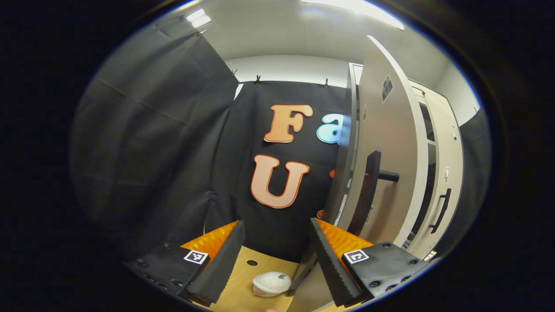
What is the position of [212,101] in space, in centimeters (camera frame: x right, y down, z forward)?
(-42.1, -40.1, 78.0)

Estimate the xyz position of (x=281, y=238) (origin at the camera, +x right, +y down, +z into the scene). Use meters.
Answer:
(0.024, 0.572, 0.724)

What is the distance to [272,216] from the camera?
76.8cm

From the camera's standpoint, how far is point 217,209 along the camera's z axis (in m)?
0.799

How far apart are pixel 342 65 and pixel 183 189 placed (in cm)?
171.4

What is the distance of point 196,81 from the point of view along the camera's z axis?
1.970 ft

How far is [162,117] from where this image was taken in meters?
0.453

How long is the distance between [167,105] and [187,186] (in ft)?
1.620

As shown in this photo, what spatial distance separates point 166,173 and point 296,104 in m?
0.918

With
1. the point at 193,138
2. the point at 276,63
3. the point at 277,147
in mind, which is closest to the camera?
the point at 193,138

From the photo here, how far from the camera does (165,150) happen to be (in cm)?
49.9

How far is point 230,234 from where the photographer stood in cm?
10.9

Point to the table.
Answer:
[242,288]

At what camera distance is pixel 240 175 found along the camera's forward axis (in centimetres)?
88.4

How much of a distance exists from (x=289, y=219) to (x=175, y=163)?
2.331ft

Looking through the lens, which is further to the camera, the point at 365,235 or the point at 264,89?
the point at 264,89

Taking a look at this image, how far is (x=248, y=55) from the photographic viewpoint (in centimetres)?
130.9
